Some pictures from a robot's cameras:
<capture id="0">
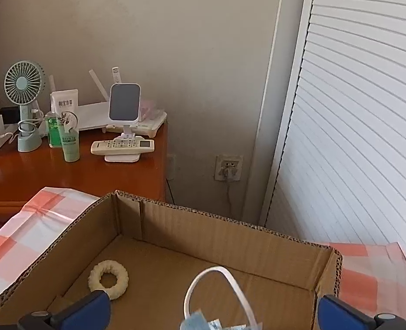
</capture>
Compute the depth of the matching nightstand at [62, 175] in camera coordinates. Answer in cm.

Around 61.6 cm.

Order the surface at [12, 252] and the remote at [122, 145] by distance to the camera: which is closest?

The surface at [12, 252], by the look of it.

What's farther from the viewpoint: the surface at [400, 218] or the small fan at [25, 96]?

Probably the small fan at [25, 96].

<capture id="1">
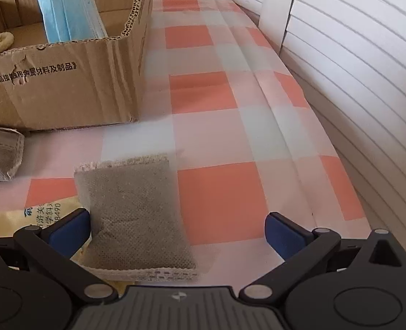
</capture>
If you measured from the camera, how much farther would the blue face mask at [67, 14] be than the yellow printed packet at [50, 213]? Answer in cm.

4.8 cm.

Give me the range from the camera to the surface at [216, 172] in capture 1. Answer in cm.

Maybe 18.8 cm.

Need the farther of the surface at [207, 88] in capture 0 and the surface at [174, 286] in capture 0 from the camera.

I'd go with the surface at [207, 88] in capture 0.

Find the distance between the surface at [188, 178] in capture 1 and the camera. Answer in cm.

18.4 cm or so.

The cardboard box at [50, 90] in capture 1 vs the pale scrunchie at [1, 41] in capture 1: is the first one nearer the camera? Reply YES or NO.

YES

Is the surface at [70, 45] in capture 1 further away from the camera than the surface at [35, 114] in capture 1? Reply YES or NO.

NO

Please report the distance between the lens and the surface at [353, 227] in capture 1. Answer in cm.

I'd estimate 16.7 cm.

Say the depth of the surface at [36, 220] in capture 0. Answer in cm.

Maybe 40.4 cm.

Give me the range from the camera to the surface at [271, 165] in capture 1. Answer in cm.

I'd say 19.4 cm.

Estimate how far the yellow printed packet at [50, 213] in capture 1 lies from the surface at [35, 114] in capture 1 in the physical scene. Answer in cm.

Straight line: 8.2 cm.

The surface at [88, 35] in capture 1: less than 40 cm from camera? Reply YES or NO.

YES

